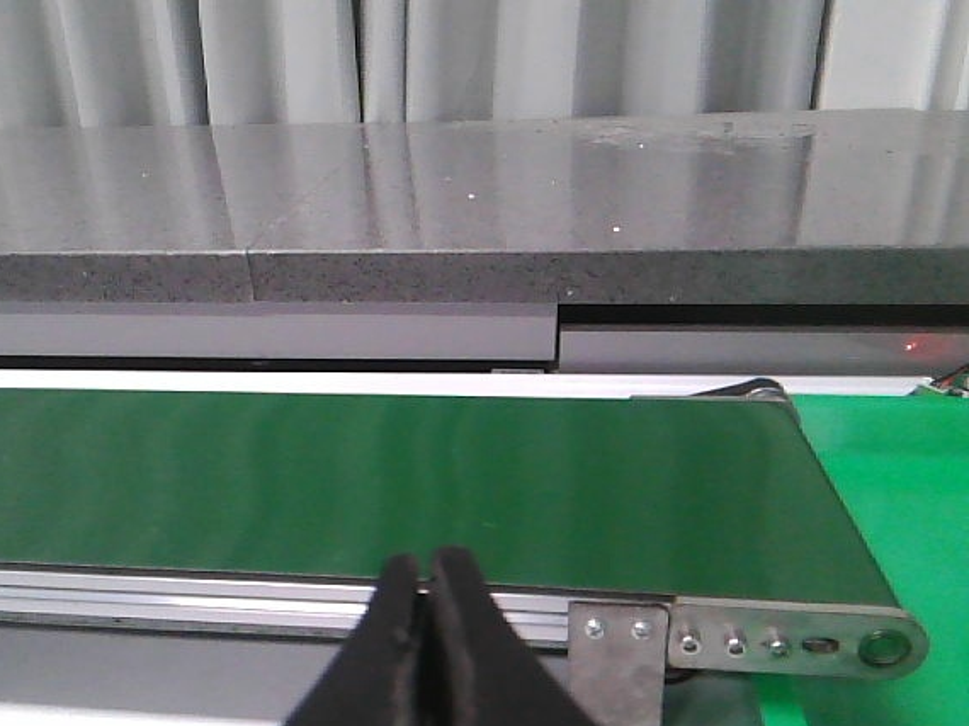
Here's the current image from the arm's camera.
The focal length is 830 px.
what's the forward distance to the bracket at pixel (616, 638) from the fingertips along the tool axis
146 millimeters from the fingertips.
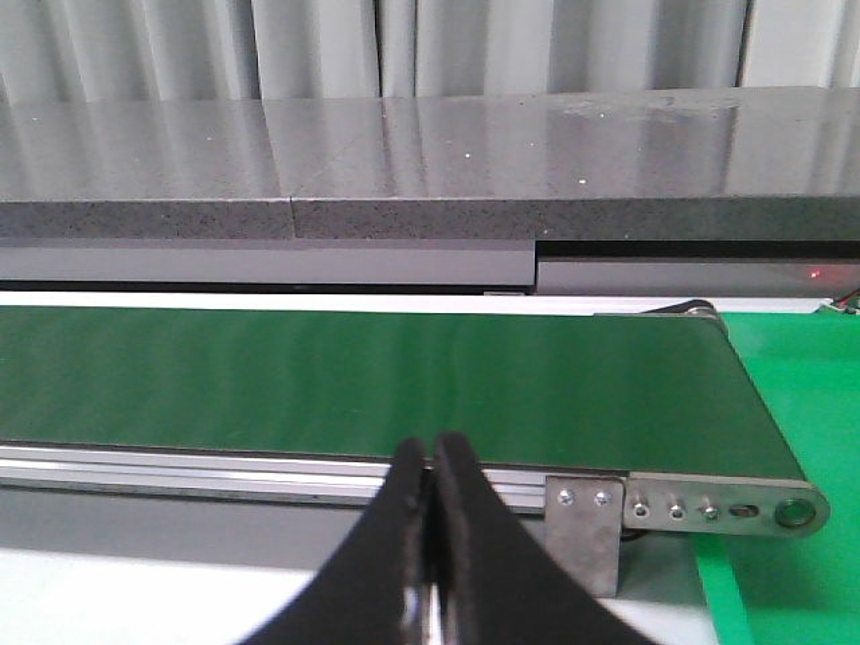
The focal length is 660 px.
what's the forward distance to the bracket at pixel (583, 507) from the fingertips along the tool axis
146 millimeters from the fingertips.
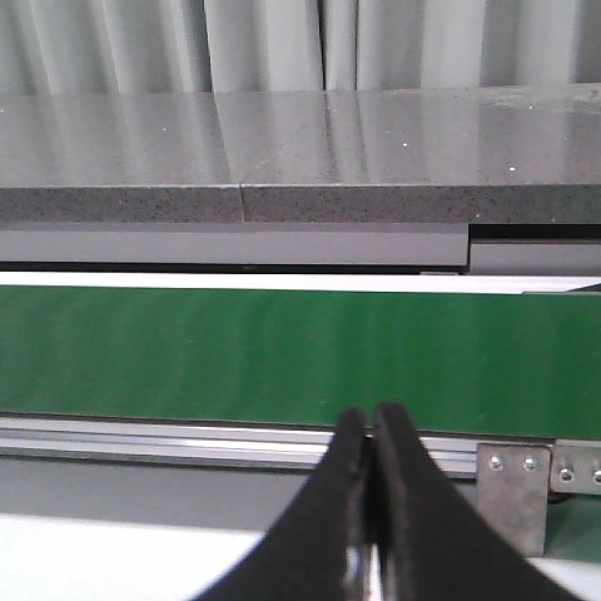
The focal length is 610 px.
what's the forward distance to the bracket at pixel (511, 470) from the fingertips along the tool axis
146 millimeters from the fingertips.
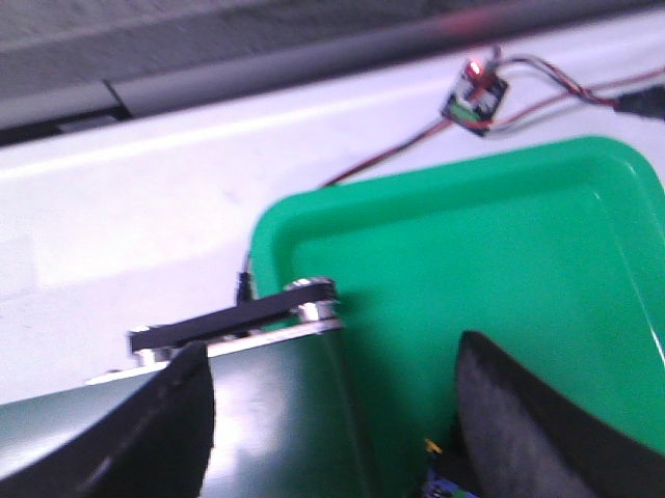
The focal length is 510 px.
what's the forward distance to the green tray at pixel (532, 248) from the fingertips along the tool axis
214 millimeters from the fingertips.
